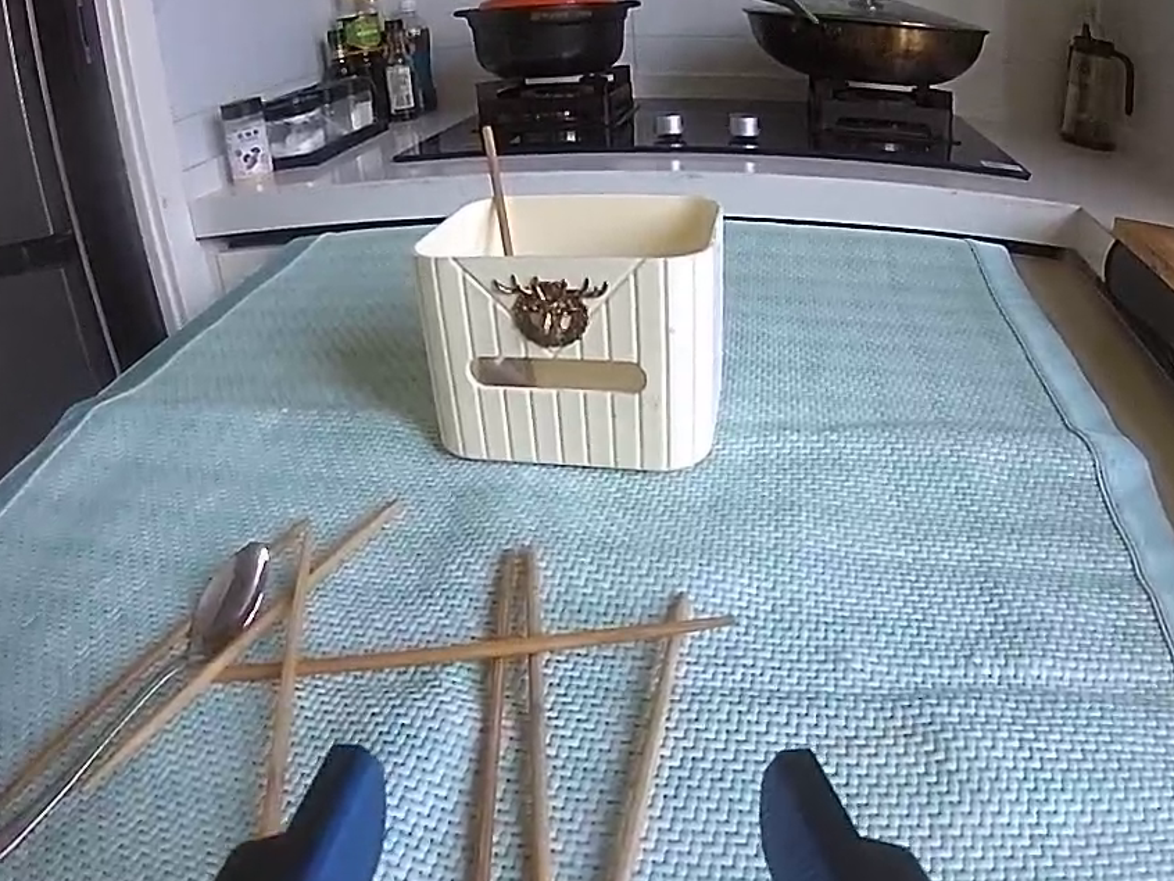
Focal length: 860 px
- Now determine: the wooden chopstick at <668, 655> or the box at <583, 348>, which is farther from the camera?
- The box lies farther out.
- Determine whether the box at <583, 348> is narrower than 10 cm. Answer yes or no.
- No.
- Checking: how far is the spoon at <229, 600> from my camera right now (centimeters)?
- I'd estimate 38.7 cm.
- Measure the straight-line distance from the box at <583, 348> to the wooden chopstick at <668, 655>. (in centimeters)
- Estimated: 17.5 cm.
